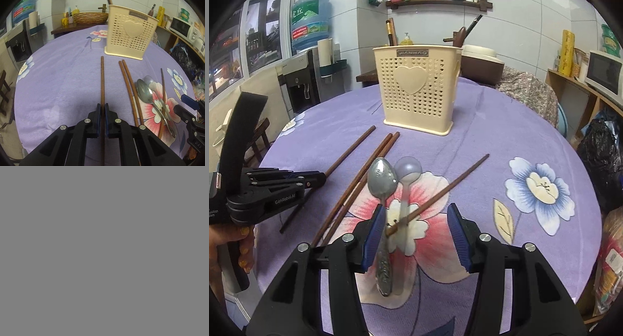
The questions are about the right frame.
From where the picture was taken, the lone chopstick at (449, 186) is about 0.193 metres away.
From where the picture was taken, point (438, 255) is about 0.134 metres away.
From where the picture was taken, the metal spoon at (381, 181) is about 0.181 metres away.
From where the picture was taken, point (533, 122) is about 0.338 metres away.
